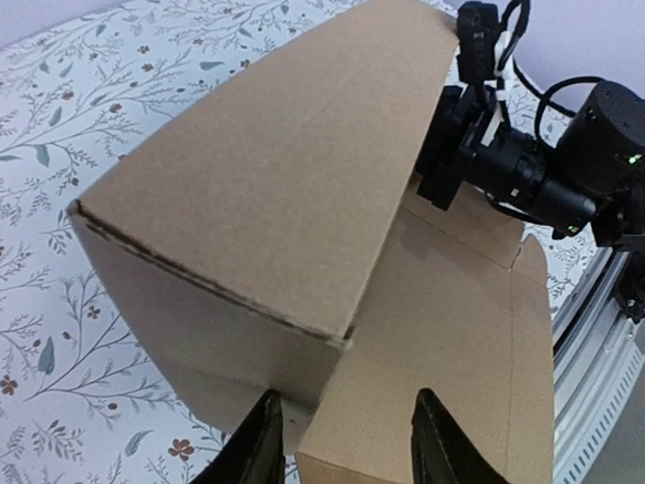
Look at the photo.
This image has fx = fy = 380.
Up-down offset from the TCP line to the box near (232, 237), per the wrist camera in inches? Up: 2.0 inches.
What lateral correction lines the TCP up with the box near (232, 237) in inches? Left: 0.9 inches.
